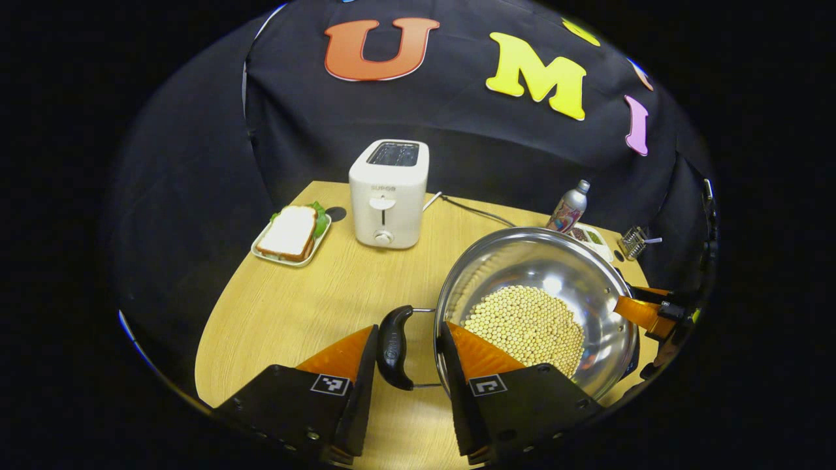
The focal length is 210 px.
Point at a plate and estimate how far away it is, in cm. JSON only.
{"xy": [282, 261], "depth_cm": 31.6}
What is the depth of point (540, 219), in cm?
51.6
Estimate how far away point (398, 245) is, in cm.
37.8
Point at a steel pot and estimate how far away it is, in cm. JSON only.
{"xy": [555, 261], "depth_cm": 23.1}
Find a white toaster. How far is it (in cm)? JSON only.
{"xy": [388, 192], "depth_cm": 29.1}
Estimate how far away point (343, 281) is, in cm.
32.4
